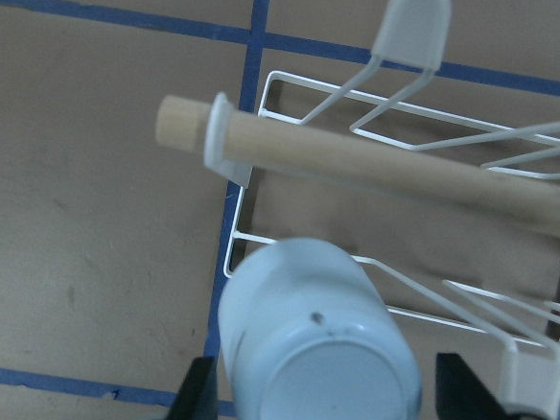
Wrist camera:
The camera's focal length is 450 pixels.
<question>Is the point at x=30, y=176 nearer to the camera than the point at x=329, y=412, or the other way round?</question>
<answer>The point at x=329, y=412</answer>
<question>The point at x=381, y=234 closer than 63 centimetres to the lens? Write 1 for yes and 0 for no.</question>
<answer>1</answer>
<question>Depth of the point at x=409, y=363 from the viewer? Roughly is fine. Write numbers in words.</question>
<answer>Thirteen centimetres</answer>
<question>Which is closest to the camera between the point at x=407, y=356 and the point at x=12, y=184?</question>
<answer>The point at x=407, y=356</answer>
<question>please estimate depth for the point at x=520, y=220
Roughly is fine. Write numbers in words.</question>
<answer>Twelve centimetres</answer>
